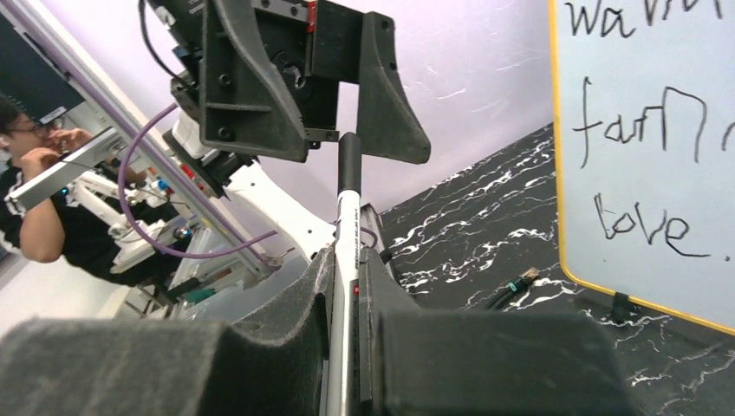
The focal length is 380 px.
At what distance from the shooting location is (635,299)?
39.8 cm

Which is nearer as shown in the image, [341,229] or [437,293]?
[341,229]

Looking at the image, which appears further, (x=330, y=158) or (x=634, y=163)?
(x=330, y=158)

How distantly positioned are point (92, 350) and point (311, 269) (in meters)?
0.084

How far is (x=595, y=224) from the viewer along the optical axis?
0.406m

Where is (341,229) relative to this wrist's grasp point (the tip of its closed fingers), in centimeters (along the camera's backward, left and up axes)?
(-0.5, 0.3, 1.1)

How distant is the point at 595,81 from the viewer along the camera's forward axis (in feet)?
1.151

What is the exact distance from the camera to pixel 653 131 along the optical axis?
1.079ft

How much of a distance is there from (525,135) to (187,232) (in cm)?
105.4

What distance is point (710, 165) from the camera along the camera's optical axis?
12.05 inches

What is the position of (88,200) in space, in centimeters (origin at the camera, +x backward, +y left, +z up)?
(-124.6, 93.6, 3.8)

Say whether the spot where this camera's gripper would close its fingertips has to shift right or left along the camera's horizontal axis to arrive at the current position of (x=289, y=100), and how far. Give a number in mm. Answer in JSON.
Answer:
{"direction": "left", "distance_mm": 30}

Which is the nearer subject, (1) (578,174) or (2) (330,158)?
(1) (578,174)

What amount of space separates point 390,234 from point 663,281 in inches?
18.05

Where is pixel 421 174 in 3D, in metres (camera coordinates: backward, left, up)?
(-0.849, -0.121, 0.084)

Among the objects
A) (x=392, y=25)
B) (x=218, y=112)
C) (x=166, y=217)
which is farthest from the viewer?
(x=166, y=217)

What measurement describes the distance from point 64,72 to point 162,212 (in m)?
0.807

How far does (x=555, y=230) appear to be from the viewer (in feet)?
1.820

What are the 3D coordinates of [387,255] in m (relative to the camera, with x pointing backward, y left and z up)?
(-0.698, -0.036, -0.080)

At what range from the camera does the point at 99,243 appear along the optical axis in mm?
1307

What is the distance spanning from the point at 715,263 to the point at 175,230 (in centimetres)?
134.4

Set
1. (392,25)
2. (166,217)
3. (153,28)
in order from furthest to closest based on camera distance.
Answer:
(166,217) > (153,28) > (392,25)

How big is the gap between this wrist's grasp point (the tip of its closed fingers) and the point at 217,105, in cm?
12.3

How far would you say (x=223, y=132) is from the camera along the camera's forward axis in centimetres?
21.5

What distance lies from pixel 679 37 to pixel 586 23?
7.4 centimetres

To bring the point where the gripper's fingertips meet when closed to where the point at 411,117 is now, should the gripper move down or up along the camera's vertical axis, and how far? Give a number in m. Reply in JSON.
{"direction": "up", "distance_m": 0.077}

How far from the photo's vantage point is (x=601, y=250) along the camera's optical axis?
0.410 metres
